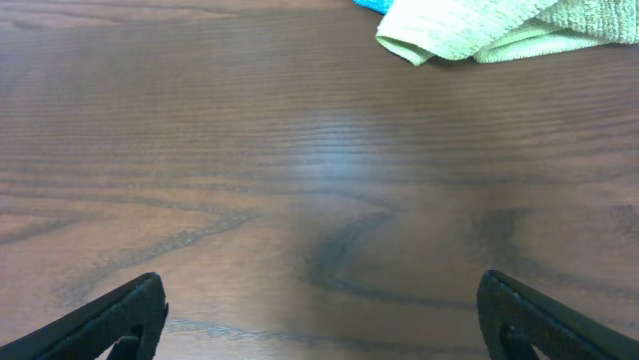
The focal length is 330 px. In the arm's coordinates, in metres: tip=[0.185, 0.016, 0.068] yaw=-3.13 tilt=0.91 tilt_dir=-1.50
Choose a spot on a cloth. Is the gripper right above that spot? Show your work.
Cloth: pixel (493, 30)
Where the gripper would land: (328, 319)
Offset right in the image ≈ 0.112 m
Offset up in the image ≈ 0.171 m
Image right, in the arm's axes = (cos(yaw), sin(yaw)) = (cos(-3.13), sin(-3.13)) = (-1.000, -0.012)
Image up, in the arm's axes = (-sin(yaw), cos(yaw)) = (0.012, -1.000)
Move = offset right × image right + offset up × image up = 0.112 × (-1.000, -0.012) + 0.171 × (0.012, -1.000) = (-0.110, -0.172) m
New position = tip + move = (0.185, 0.016) + (-0.110, -0.172) = (0.075, -0.156) m
Distance to move = √((-0.110)² + (-0.172)²) = 0.204 m
Lined up (within 0.02 m)? 0.204 ≥ 0.02, so no
